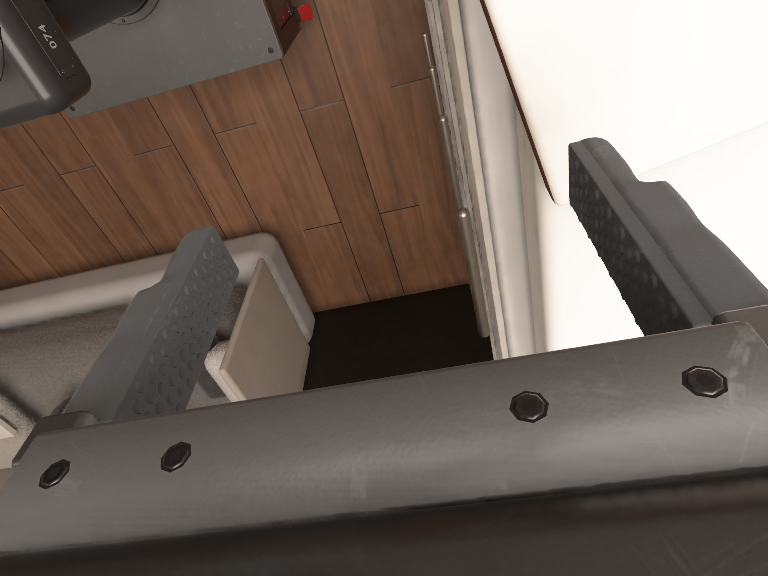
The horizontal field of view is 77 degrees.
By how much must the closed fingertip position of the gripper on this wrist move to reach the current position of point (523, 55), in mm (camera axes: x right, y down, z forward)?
(43, -50, 0)

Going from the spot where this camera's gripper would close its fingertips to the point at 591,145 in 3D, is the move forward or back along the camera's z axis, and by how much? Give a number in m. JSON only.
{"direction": "back", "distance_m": 0.022}

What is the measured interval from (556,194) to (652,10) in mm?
64

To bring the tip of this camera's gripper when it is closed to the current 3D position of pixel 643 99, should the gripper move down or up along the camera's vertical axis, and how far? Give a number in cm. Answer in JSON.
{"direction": "up", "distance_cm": 3.9}

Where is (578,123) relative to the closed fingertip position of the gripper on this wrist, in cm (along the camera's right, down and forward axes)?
(6.6, -3.3, 1.4)

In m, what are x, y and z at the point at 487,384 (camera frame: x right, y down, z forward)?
(0.014, 0.013, 0.066)

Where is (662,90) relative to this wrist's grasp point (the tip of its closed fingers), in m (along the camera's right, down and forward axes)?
(0.091, -0.042, 0.007)

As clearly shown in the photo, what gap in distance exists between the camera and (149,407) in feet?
0.363

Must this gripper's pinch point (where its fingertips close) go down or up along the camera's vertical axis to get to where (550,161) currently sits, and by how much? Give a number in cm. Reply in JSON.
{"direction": "up", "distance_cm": 2.2}

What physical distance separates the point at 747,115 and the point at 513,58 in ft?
0.276

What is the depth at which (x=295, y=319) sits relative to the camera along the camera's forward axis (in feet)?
5.329

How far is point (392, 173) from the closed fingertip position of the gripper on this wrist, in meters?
1.338

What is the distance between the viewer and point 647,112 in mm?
164

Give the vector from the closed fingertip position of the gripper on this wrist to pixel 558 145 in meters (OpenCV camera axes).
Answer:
(0.061, -0.027, 0.019)

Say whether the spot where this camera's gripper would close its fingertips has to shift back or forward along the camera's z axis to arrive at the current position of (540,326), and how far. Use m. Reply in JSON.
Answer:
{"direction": "forward", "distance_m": 0.126}

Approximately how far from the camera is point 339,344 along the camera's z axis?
1.649 meters

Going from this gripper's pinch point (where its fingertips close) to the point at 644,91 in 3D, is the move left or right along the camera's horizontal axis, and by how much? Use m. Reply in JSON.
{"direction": "right", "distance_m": 0.085}

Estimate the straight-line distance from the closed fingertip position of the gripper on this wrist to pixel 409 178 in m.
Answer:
1.346

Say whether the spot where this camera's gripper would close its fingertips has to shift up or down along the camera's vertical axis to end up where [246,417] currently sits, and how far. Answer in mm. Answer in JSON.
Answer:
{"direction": "down", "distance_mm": 43}

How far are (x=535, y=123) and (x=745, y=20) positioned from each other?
6.5cm
